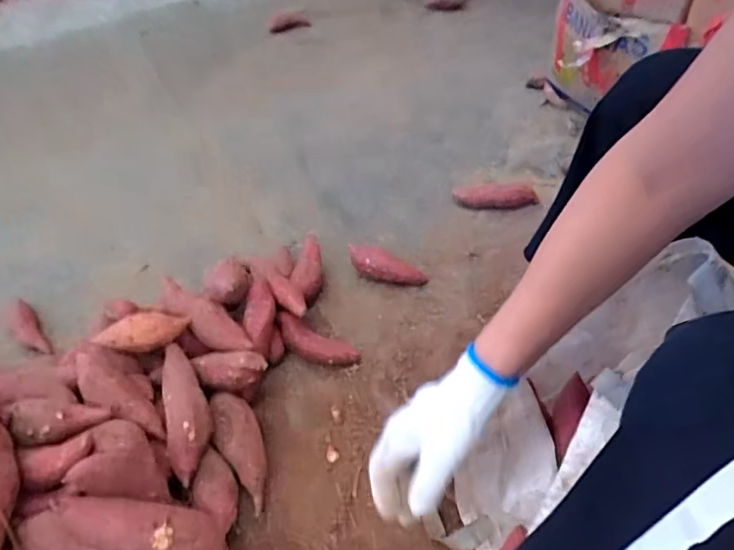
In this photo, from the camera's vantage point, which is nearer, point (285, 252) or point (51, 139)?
point (285, 252)

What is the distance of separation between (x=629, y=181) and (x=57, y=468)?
67.9 centimetres

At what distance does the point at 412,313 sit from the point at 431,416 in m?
0.537

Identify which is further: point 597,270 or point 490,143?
point 490,143

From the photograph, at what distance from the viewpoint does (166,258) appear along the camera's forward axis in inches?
51.48

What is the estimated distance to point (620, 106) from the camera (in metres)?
0.567

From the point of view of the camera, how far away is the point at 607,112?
0.576 metres

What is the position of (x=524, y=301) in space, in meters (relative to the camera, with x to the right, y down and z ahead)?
(0.126, 0.021, 0.421)

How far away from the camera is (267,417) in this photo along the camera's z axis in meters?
0.844

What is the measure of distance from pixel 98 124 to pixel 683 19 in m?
1.577

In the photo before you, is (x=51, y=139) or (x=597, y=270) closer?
(x=597, y=270)

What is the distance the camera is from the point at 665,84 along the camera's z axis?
54.6cm

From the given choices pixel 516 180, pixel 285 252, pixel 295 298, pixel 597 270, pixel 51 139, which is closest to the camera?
pixel 597 270

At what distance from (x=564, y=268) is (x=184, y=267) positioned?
1089 millimetres

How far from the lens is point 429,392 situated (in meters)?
0.467

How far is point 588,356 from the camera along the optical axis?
0.760 m

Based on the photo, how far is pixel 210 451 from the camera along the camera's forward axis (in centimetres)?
75.7

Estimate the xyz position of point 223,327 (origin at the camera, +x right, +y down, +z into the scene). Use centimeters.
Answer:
(-22.2, 8.2, 86.2)

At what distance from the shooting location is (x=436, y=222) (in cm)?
123.4

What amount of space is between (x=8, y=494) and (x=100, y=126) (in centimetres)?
122.0

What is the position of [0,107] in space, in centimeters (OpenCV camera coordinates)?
(-102.9, -47.4, 161.2)

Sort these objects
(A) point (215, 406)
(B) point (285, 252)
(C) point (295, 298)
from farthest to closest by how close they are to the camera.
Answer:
1. (B) point (285, 252)
2. (C) point (295, 298)
3. (A) point (215, 406)

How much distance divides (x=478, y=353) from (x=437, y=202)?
0.890 m
